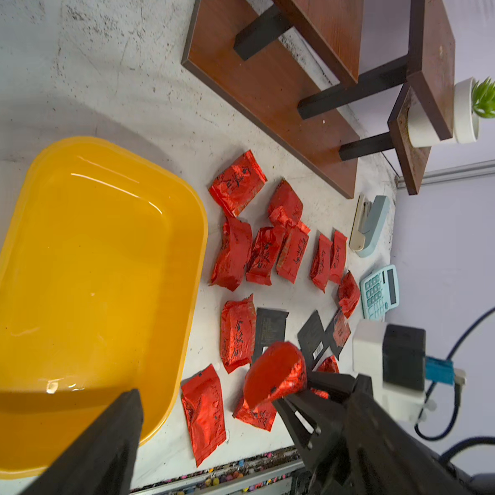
(1) how much further forward from the gripper tips to the red tea bag at (236, 238)
Report lengths in centimeters. Reply in plain English.
Solution: Along where the gripper points, the separation between its tips and the red tea bag at (236, 238) is 29.0 centimetres.
(2) If the jaws kept going straight ahead, would they pass within 3.2 centimetres of the red tea bag at (236, 238)? Yes or no?
Solution: No.
(3) If the hand keeps moving straight where it points, how far until the fingertips are level with the creased red sachet at (269, 235) in centimeters? Reply in plain English.
Solution: Along where the gripper points, the separation between its tips and the creased red sachet at (269, 235) is 33.9 centimetres.
(4) So is the creased red sachet at (269, 235) left of the fingers, or right of them? Reply in plain English.
Solution: Compared with the jaws, the creased red sachet at (269, 235) is off to the right.
